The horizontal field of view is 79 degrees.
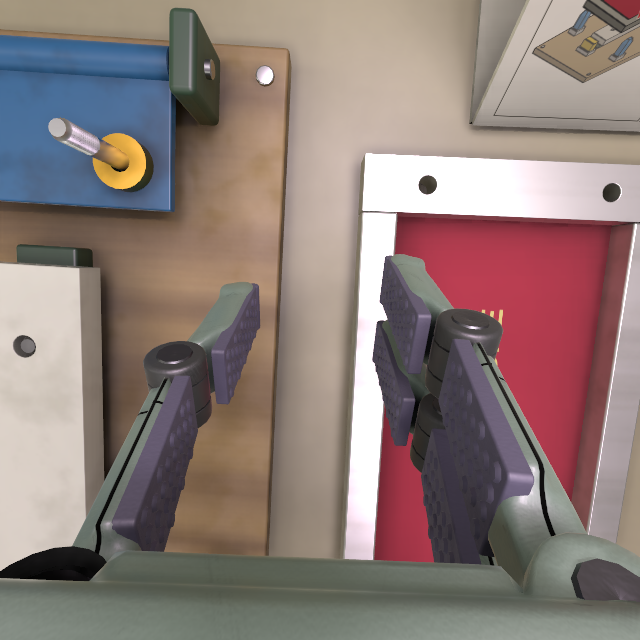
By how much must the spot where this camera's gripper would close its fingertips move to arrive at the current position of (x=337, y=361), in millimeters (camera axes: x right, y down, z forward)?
(12, 23, 112)

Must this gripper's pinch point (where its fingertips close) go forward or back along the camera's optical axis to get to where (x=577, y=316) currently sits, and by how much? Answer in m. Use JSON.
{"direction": "forward", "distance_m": 0.104}

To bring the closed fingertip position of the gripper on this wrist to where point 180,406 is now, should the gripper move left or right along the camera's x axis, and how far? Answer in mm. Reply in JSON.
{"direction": "left", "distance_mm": 29}

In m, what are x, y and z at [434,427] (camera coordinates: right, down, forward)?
(0.029, 0.027, 0.098)

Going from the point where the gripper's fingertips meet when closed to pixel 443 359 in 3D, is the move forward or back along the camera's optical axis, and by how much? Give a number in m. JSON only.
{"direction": "back", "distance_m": 0.040}

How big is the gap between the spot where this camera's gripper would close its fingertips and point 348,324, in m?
0.110

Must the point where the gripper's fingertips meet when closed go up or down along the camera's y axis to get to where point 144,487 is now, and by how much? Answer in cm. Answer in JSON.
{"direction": "down", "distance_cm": 2.4}

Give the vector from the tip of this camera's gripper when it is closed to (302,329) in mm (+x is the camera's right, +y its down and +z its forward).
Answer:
(-10, 2, 109)

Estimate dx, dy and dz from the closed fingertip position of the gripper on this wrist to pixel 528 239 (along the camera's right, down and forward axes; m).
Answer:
(0.125, -0.051, 0.098)

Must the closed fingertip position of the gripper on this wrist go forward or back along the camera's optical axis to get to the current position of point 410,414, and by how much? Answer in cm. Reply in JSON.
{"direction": "back", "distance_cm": 2.2}

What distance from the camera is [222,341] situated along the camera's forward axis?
104 mm

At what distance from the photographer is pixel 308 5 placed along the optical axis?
0.213 metres

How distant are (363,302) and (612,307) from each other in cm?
14.6

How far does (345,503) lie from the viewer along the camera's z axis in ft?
0.774

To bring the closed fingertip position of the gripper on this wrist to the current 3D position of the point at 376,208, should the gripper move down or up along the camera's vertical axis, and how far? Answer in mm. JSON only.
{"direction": "up", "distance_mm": 64}

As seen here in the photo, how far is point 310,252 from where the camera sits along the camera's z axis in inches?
9.16

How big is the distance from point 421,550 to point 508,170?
0.243 metres

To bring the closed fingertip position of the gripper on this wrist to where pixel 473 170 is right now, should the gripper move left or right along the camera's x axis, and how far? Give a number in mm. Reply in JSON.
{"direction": "right", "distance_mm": 83}

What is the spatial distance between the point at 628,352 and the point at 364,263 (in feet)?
0.528

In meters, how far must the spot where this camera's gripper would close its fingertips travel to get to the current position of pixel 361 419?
0.114
